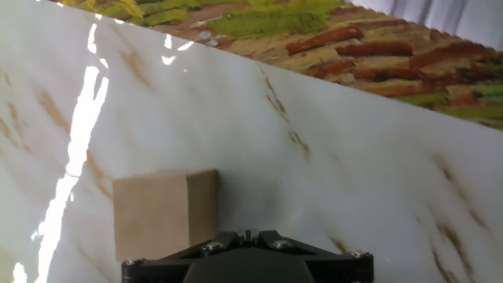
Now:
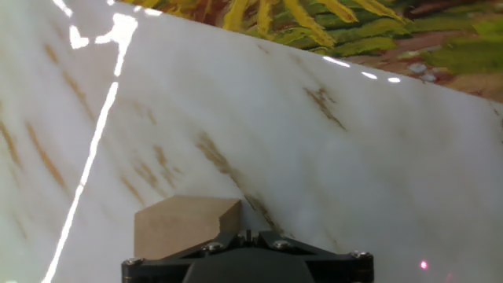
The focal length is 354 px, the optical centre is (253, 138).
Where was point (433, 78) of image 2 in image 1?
[216, 43]
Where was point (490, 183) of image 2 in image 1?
[256, 132]
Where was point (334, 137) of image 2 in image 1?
[142, 93]
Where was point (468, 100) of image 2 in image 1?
[241, 62]
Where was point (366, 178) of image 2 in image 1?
[165, 128]
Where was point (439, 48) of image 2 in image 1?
[221, 18]
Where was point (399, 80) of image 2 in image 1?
[189, 46]
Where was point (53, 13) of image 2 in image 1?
out of view
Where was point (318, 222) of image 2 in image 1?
[128, 165]
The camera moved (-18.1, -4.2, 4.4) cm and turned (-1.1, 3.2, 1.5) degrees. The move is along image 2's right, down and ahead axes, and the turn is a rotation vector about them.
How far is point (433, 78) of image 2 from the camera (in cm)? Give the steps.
Same point in image 1: (216, 43)
Lens distortion: small
Corrected for the turn = (216, 43) rotated by (1.1, -3.2, -1.5) degrees = (193, 36)
Parallax in x = 193 - 433 = -240 px
Pixels from centre = 193 - 253 = -60 px
Depth = (focal length · move right - pixels from centre · move ahead) / parallax = (354 · (-18.1) - (-60) · 4.4) / (-240) = (-6407.4 - (-264)) / (-240) = -6143.4 / (-240) = 25.6 cm
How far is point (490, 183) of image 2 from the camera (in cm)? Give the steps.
Same point in image 1: (256, 132)
Lens distortion: small
Corrected for the turn = (256, 132) rotated by (1.1, -3.2, -1.5) degrees = (236, 125)
Parallax in x = 236 - 490 = -254 px
Pixels from centre = 236 - 253 = -17 px
Depth = (focal length · move right - pixels from centre · move ahead) / parallax = (354 · (-18.1) - (-17) · 4.4) / (-254) = (-6407.4 - (-74.8)) / (-254) = -6332.6 / (-254) = 24.9 cm
